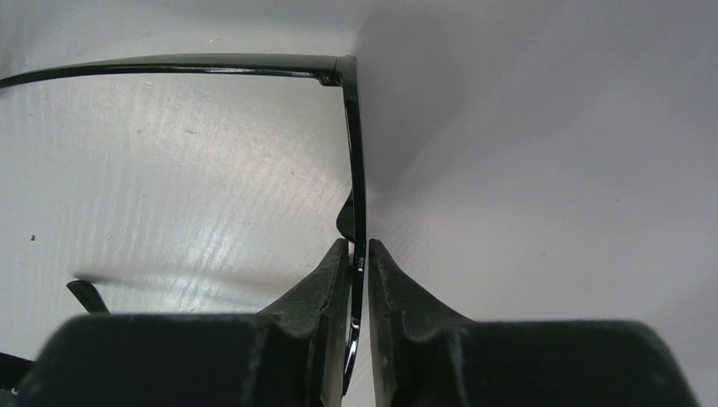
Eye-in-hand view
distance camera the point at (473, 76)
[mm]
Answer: The depth is 133 millimetres.
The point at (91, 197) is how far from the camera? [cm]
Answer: Estimated at 16.5 centimetres.
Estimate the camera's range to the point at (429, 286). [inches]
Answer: That's 7.5 inches.
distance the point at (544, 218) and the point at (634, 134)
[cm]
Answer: Just about 4.8 centimetres.
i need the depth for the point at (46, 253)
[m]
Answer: I'd estimate 0.184 metres.
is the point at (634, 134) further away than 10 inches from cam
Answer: nope
